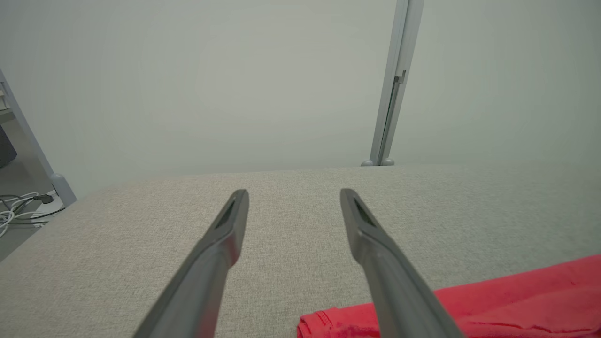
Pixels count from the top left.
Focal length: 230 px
<question>Please report the distance between the lens and pixel (94,195).</question>
<answer>0.353 meters</answer>
<question>Less than 0.1 meters from the camera: is that where pixel (201,264) is? (Y/N)</question>
<answer>Y</answer>
<question>Now find how far pixel (59,247) is from pixel (201,264).</question>
<answer>0.325 meters</answer>
<question>How big is the depth gap between pixel (526,16) and pixel (85,240)?</question>
<answer>0.310 meters</answer>
<question>So how far away from us is pixel (347,284) in this picture?</question>
<answer>0.206 meters</answer>
<question>How far are pixel (526,16) and pixel (347,284) from each other?</question>
<answer>0.861 meters</answer>
<question>Pixel (68,239) and pixel (94,195): distance?</question>
<answer>0.110 meters</answer>
<question>what depth is pixel (59,247) at</question>
<answer>0.255 meters</answer>
